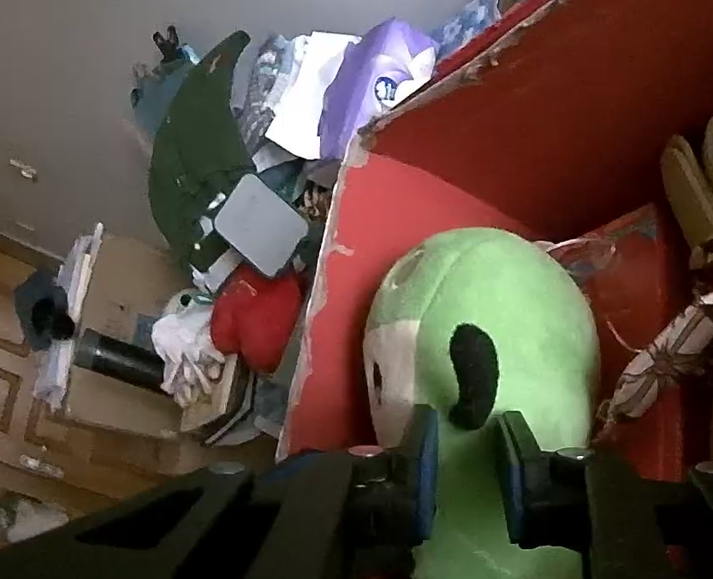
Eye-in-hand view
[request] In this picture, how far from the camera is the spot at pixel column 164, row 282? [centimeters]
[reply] 118.4 cm
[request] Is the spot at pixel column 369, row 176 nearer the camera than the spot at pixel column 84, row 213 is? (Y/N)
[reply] Y
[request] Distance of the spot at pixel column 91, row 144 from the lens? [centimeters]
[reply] 127.9 cm
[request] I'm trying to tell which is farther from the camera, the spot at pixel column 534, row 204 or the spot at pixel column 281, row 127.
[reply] the spot at pixel column 281, row 127
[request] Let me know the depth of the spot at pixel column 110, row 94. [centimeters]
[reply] 105.2 cm
